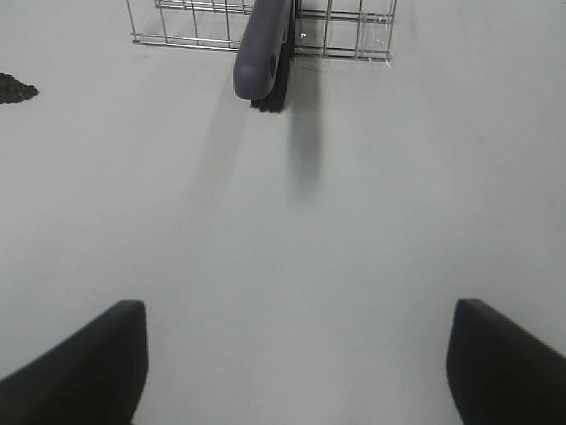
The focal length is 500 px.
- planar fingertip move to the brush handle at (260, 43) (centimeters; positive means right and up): (-2.1, 5.3)
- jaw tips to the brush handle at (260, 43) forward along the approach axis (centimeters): 26.7
